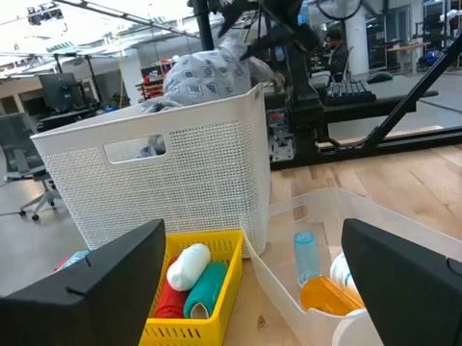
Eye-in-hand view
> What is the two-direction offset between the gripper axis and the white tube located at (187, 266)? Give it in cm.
Left 5.4 centimetres / down 15.0 centimetres.
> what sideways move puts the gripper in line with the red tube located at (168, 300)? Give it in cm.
Left 7.2 centimetres.
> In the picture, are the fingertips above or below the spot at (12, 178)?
Below.
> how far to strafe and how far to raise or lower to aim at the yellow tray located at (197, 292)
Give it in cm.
Left 4.0 centimetres / down 16.1 centimetres.
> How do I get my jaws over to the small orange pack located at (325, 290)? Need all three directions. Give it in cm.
Right 7.8 centimetres / down 13.6 centimetres / forward 12.9 centimetres.
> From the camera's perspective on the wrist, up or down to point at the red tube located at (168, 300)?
Down.
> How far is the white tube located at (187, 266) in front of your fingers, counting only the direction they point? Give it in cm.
~18.4 centimetres.
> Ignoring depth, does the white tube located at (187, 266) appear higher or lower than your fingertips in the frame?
Lower.
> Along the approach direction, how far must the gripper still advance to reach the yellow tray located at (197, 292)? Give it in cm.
~15.6 centimetres.
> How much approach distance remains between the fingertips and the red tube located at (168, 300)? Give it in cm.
~16.4 centimetres.
